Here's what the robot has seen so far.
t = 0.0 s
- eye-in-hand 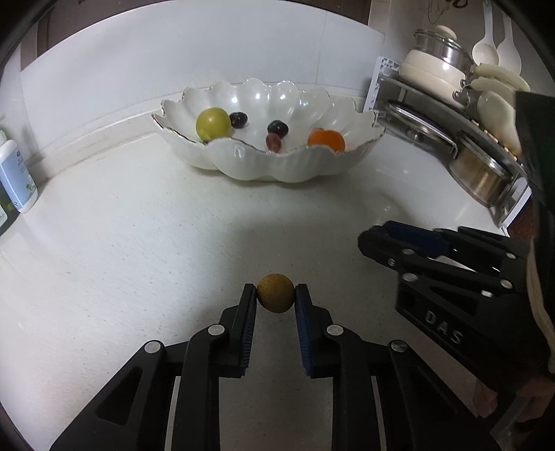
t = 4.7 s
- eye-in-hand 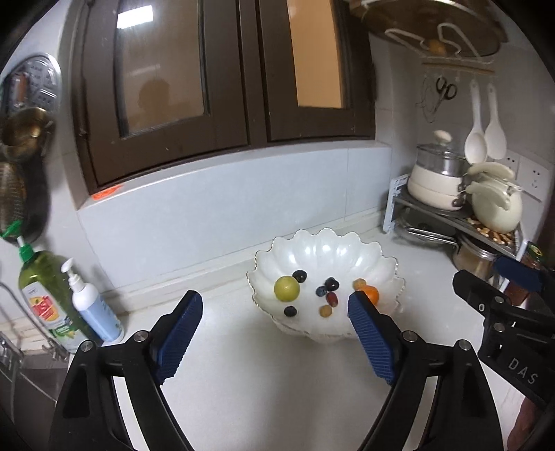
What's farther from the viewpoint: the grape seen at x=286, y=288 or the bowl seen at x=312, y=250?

the bowl

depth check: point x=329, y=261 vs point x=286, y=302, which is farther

point x=329, y=261

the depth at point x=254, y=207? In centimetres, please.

approx. 42.4 cm

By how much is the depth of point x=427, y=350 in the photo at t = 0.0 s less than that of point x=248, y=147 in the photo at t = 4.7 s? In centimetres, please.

31.0 cm

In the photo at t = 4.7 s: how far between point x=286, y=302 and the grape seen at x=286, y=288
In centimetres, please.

approx. 3.2 cm

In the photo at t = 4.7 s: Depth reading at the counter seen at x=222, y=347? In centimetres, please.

approx. 31.6 cm

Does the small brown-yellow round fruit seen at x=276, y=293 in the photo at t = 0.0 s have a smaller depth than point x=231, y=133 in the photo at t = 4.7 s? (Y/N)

Y

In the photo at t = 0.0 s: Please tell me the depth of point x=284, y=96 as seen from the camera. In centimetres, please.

approx. 31.8 cm

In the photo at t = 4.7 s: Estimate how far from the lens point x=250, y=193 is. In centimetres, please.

approx. 40.6 cm

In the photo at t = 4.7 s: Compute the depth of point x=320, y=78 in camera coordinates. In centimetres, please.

approx. 42.5 cm

